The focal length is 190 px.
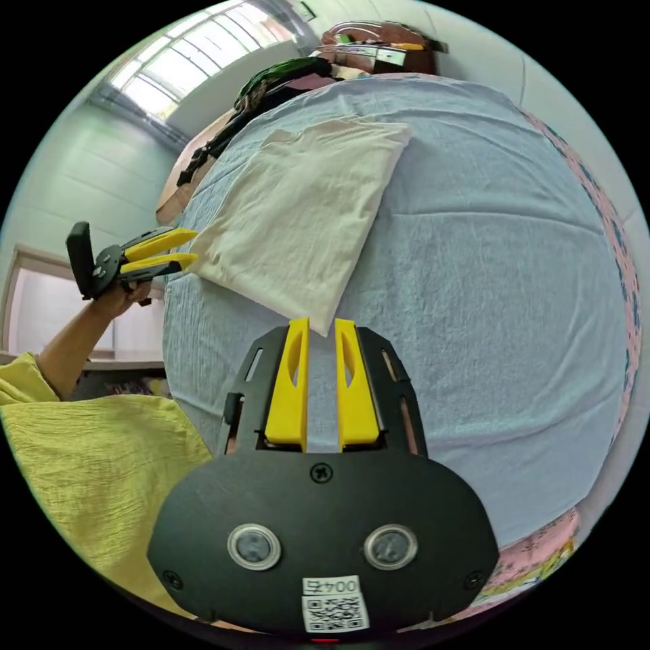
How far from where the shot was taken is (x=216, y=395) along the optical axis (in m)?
0.269

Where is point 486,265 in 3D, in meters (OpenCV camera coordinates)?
(0.180, -0.072, 0.159)

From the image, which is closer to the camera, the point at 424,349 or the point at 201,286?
the point at 424,349

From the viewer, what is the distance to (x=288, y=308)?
214 millimetres

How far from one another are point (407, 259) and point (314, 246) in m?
0.109

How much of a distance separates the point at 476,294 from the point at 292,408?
20.9 cm

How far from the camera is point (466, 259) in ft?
0.550

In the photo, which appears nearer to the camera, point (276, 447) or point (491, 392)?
point (276, 447)

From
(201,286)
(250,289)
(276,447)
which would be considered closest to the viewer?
(276,447)

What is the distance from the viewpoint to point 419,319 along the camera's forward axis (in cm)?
18.2

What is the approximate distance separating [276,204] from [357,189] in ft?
0.377

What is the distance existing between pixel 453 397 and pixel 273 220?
310mm

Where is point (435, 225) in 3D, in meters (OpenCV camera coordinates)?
(0.128, -0.122, 0.180)

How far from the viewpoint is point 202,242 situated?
271 millimetres

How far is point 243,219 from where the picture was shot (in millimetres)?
250

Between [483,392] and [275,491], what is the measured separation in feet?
0.703

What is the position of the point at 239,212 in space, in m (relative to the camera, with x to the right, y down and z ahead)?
(-0.144, -0.192, 0.256)

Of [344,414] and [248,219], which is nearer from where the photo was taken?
[344,414]

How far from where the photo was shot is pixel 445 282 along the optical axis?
175 mm

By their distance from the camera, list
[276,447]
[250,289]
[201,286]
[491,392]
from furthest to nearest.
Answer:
1. [201,286]
2. [250,289]
3. [491,392]
4. [276,447]

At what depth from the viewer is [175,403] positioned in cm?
30.6

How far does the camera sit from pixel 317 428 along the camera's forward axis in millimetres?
209

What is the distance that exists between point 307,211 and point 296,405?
0.773ft
